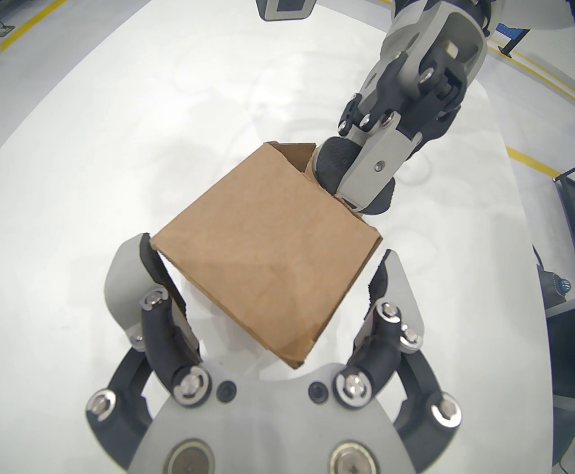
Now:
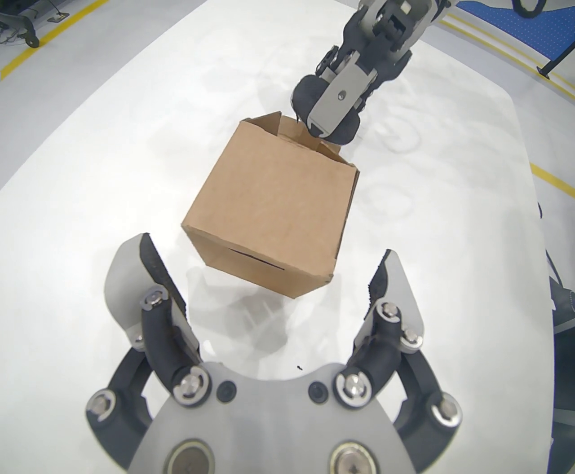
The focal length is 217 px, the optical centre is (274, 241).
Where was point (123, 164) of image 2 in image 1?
[44, 224]
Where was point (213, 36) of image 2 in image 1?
[151, 45]
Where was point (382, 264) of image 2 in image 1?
on the gripper
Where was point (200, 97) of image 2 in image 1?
[137, 124]
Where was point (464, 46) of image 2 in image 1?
hidden
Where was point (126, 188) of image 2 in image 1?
[50, 256]
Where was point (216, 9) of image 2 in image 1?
[155, 13]
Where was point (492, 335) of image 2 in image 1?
[490, 366]
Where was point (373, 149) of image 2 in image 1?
hidden
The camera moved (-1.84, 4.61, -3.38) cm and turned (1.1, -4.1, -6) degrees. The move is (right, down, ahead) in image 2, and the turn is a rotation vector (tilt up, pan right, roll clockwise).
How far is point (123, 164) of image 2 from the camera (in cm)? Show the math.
In image 1: (44, 224)
Lens distortion: too large to triangulate
Depth by eye ≈ 20.1 cm
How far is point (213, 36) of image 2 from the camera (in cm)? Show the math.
In image 1: (151, 45)
Lens distortion: too large to triangulate
Depth by eye ≈ 29.1 cm
